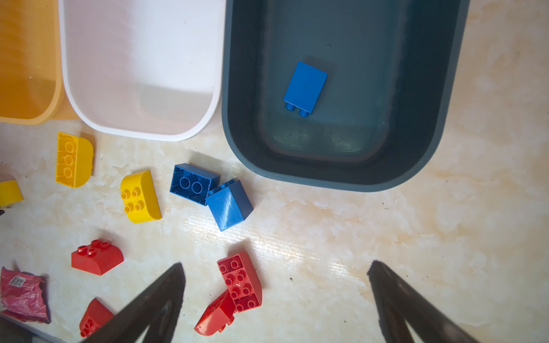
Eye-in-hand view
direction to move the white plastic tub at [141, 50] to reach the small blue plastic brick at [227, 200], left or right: right
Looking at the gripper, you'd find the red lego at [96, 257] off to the left in this shot.
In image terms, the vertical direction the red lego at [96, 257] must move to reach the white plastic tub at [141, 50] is up.
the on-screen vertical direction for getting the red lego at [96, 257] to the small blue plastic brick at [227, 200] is up
